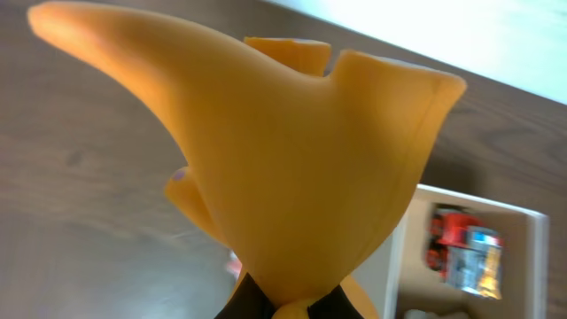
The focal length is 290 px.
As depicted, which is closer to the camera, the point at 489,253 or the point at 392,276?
the point at 392,276

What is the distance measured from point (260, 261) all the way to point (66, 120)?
380mm

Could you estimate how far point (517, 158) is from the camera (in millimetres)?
474

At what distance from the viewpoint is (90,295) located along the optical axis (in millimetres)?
320

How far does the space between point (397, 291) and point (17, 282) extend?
17.90 inches

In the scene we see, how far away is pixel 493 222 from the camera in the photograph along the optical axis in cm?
39.3

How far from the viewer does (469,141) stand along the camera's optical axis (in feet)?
1.501

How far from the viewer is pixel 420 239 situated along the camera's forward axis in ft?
1.355

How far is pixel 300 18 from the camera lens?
1.393 ft

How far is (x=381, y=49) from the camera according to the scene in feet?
1.463

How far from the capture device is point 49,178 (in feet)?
1.073

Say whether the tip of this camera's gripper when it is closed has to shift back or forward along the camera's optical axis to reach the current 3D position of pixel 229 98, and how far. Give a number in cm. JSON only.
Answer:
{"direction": "back", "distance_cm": 3.4}

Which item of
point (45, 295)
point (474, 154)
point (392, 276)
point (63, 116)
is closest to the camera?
point (392, 276)

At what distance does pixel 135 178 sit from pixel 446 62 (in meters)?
0.497

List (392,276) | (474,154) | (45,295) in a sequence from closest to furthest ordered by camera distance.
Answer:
1. (392,276)
2. (45,295)
3. (474,154)

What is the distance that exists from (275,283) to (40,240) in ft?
1.225

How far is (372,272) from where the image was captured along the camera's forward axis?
0.315 metres

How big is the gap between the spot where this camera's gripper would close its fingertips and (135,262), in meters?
0.308

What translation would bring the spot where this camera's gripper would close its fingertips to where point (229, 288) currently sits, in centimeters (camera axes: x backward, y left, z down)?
(-25.7, 6.8, 12.4)

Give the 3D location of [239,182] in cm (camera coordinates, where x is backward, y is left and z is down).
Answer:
(-6.5, 1.0, 0.5)

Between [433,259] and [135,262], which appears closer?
[135,262]

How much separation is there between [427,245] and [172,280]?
348mm

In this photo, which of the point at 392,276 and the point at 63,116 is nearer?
the point at 392,276

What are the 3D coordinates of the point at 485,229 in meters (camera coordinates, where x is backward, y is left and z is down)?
(-0.365, -0.256, 0.090)

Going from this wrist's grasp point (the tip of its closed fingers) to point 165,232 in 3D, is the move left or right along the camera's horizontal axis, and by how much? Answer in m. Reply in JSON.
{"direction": "left", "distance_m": 0.144}

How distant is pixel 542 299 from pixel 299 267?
58.4 centimetres

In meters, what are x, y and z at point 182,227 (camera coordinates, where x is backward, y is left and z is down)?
(-0.351, 0.126, 0.082)
